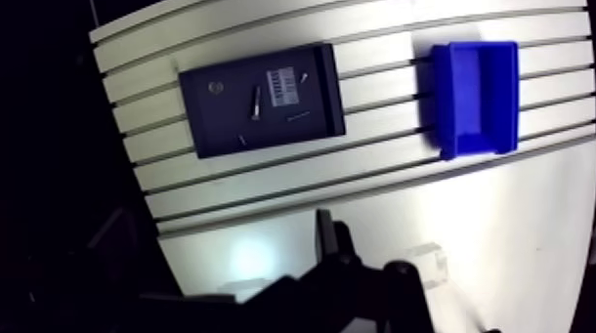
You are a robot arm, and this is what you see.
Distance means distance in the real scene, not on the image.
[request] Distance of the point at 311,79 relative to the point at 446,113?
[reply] 0.190 meters
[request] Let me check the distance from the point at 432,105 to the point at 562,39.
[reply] 0.272 meters
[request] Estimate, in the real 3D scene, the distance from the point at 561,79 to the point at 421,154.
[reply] 0.283 meters
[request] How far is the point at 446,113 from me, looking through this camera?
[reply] 0.478 meters
